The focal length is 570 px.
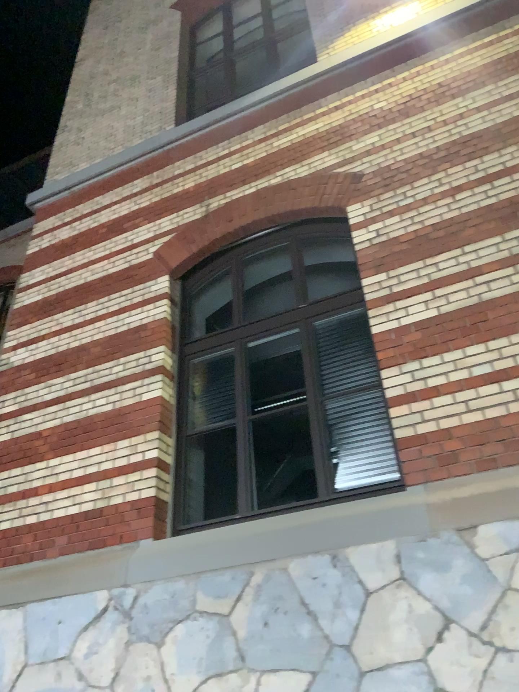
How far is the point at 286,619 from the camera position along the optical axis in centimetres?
305

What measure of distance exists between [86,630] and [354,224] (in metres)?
3.39

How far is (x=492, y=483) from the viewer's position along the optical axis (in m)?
2.97

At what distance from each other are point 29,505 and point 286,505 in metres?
2.00

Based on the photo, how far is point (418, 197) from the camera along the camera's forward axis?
436cm

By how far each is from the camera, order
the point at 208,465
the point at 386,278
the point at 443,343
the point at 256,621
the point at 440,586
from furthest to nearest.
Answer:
1. the point at 208,465
2. the point at 386,278
3. the point at 443,343
4. the point at 256,621
5. the point at 440,586

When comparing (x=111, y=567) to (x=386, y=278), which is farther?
(x=386, y=278)

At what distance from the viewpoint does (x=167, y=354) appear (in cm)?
470

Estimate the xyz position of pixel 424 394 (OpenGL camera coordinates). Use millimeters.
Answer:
(1013, -340, -3506)

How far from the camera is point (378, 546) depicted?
304 cm

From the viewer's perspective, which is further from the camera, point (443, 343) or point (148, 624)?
point (443, 343)

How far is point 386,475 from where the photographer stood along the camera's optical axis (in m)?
3.61

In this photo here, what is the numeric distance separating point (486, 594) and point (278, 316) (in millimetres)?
2591

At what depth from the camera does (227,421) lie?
4406mm

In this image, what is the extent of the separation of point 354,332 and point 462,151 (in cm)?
164

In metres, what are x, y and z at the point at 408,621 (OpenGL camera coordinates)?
(0.73, -1.38, -2.80)

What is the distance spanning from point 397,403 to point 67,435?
2.66m

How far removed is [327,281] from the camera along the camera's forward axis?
4.67 m

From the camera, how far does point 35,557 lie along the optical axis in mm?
4113

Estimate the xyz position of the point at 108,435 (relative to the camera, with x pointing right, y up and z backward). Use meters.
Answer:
(-1.16, -0.74, -4.43)

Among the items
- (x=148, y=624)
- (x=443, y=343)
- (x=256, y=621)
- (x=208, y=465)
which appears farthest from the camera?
(x=208, y=465)

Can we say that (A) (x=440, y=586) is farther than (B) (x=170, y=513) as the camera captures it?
No

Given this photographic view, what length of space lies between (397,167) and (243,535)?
3084 mm
